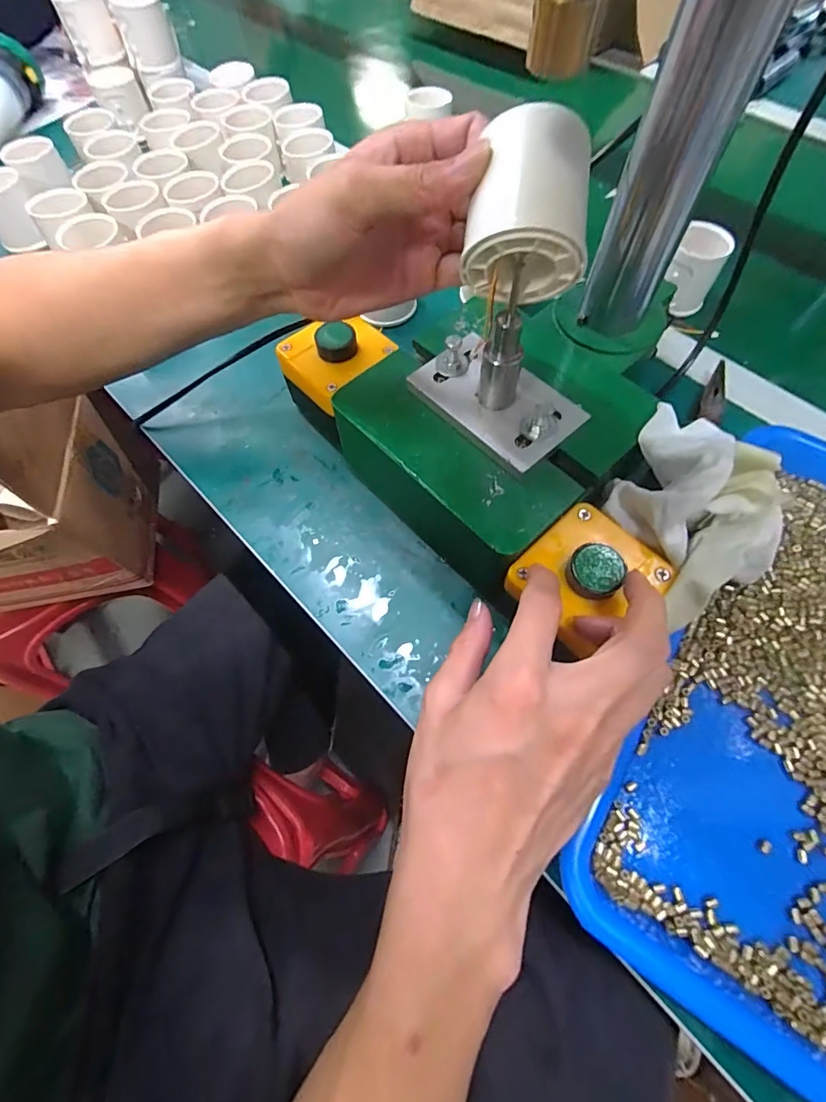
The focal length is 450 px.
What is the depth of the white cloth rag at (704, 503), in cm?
24.6
